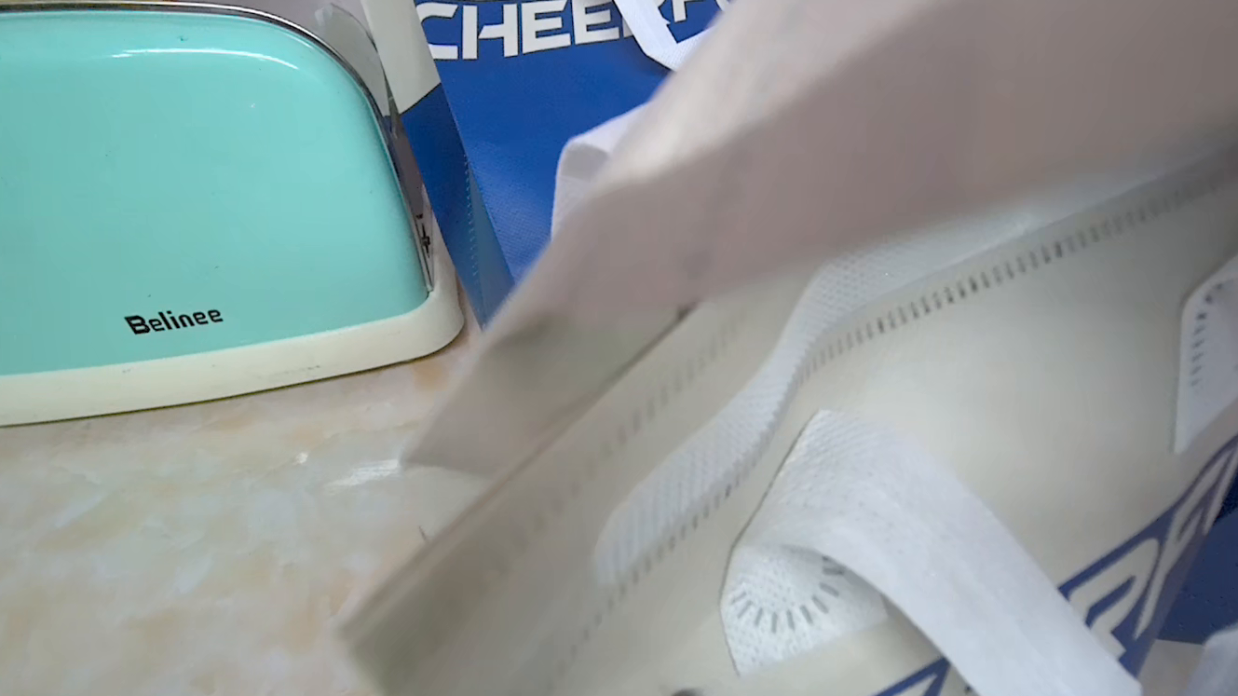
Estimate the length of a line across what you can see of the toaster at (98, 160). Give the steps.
Real size ≈ 18.8 cm
Edges: (71, 2), (142, 407)
Size in the image = √((142 - 71)² + (407 - 2)²) = 411 px
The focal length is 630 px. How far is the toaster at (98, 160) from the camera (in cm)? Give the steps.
Depth = focal length · real size / size in the image = 630 · 18.8 / 411 = 28.8 cm
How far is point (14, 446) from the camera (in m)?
0.339
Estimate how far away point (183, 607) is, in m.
0.284
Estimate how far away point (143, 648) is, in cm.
27.1
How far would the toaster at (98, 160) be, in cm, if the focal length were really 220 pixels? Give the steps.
Depth = focal length · real size / size in the image = 220 · 18.8 / 411 = 10.1 cm
